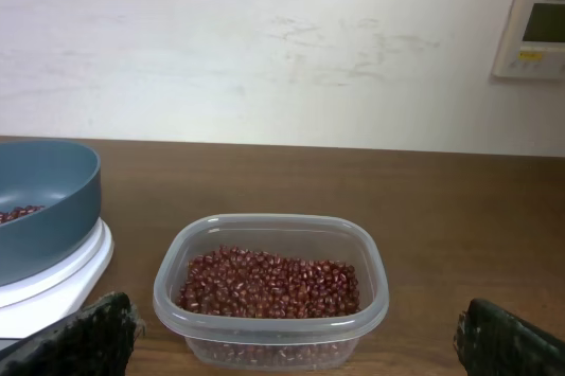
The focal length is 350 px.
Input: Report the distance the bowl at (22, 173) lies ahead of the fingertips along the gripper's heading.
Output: In the pointing direction, the distance still to close between the jaws and the bowl at (22, 173) is 25.0 centimeters.
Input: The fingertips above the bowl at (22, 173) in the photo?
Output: No.
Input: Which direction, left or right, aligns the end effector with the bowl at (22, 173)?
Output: With respect to the fingers, the bowl at (22, 173) is located on the left.
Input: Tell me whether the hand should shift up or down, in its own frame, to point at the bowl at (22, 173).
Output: For pointing at the bowl at (22, 173), the required vertical shift in the end effector's frame is down.
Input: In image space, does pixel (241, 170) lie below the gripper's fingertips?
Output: No.
